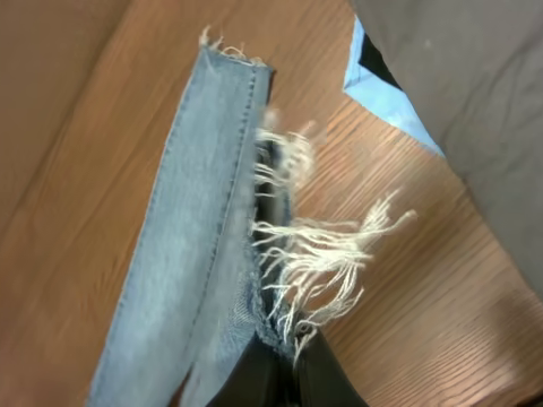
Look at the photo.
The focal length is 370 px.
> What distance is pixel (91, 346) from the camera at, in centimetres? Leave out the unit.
70.7
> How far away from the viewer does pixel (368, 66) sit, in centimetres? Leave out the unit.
40.0
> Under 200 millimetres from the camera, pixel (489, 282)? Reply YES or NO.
NO
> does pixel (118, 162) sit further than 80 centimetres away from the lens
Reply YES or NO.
NO
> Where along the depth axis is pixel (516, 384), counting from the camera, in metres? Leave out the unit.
0.360
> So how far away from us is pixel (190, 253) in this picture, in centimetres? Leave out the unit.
56.3
